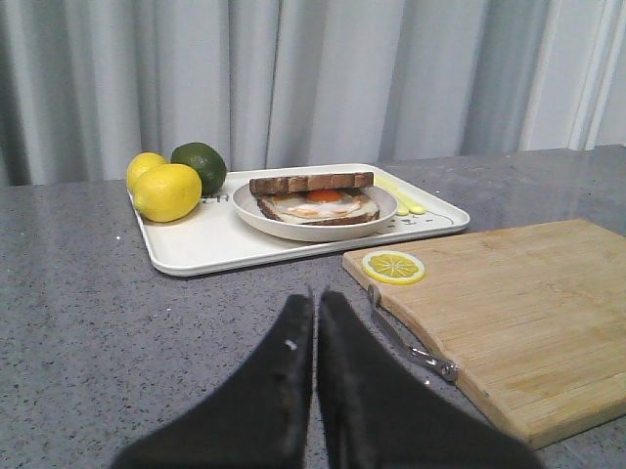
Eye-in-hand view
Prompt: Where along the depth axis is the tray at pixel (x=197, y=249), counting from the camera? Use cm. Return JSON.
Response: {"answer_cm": 49.3}

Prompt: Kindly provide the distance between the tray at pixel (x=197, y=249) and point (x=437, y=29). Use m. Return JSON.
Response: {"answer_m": 0.611}

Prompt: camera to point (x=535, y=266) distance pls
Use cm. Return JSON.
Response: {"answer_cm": 47.2}

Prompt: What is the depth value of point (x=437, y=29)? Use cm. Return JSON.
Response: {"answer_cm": 85.2}

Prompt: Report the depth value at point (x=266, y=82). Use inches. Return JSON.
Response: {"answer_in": 28.8}

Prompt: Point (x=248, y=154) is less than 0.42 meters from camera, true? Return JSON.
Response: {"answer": false}

